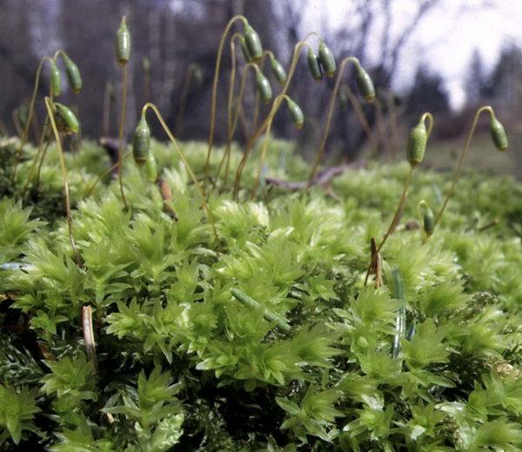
How far off is the fallen twig seen at (x=317, y=178) from whoever took this picture? Tell me briefly.
Roughly 9.3 cm from the viewpoint.
what's the real distance the slender brown stalk seen at (x=215, y=91) to the fallen twig seen at (x=317, y=178)
Answer in a sentence.
They're about 3.2 cm apart.
